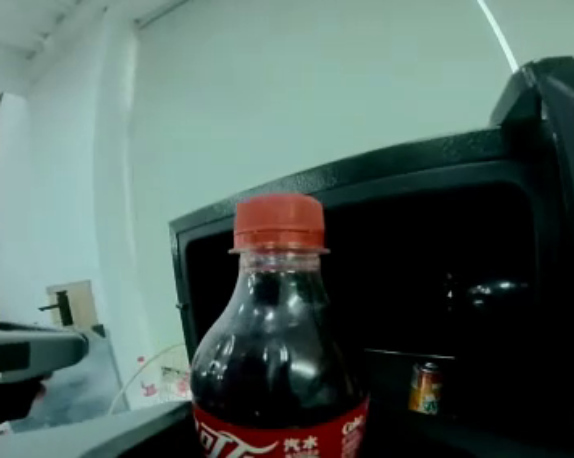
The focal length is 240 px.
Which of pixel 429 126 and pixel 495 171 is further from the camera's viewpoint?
pixel 429 126

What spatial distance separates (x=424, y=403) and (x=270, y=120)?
0.988m

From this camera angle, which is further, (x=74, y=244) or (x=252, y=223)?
(x=74, y=244)

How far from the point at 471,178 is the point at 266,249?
0.418ft

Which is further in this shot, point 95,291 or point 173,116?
point 173,116

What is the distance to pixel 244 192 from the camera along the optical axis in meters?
0.222

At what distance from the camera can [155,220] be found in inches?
42.84

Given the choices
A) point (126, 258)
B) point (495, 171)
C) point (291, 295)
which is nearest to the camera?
point (291, 295)

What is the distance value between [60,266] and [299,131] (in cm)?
136.3

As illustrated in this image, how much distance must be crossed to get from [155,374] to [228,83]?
1416 millimetres

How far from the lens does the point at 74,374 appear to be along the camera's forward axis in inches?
24.36

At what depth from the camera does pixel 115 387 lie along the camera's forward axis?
2.472 feet

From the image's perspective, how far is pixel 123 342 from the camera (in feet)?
2.989

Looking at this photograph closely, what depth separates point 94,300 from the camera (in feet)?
3.012

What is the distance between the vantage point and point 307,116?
891mm

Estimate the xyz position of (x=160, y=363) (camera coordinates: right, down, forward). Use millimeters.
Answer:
(-666, 670, 1039)

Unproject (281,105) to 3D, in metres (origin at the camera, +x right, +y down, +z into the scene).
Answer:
(-0.020, -0.475, 0.924)

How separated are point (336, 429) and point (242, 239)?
64mm

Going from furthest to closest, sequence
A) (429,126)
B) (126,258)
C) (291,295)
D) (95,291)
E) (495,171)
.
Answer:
(126,258) > (95,291) > (429,126) > (495,171) > (291,295)

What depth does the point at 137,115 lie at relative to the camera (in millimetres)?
1188

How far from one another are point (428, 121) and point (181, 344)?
1.345 meters

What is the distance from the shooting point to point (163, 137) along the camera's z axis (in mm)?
1104

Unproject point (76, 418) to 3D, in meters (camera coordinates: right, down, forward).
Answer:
(-0.805, 0.656, 0.551)
